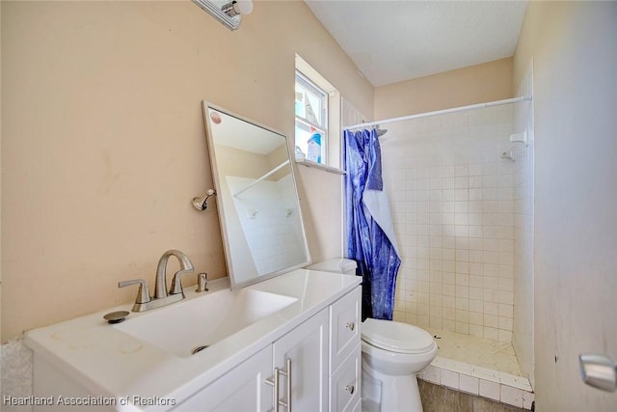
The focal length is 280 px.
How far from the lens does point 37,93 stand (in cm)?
70

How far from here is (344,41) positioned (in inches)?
87.0

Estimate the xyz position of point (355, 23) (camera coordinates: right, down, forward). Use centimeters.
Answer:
(34, -133, 201)

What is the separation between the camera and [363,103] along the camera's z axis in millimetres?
2754

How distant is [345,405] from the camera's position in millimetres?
1142

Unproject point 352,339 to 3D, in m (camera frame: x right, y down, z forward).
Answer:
(0.19, 0.58, 1.20)

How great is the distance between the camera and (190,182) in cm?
107

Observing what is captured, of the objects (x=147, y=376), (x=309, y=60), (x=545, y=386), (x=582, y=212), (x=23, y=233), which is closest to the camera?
(x=147, y=376)

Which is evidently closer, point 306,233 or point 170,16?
point 170,16

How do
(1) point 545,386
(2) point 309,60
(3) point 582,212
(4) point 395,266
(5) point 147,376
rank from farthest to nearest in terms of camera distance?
(4) point 395,266
(2) point 309,60
(1) point 545,386
(3) point 582,212
(5) point 147,376

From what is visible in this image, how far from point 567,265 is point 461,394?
4.03ft

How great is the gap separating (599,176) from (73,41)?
4.81ft

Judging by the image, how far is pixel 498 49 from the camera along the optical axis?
2.34 metres

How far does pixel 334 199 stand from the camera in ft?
7.15

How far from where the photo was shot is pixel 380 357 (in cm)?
150

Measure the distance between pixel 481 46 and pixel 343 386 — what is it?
270 centimetres

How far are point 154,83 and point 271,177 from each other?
65 cm

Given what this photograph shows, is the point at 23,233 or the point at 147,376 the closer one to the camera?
the point at 147,376

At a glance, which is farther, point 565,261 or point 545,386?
point 545,386

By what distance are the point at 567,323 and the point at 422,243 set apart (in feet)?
5.43

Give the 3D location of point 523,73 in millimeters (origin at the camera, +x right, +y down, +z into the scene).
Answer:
(1520, -936, 1955)

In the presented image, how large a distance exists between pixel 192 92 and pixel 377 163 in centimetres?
158

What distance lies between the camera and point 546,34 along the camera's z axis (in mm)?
1298
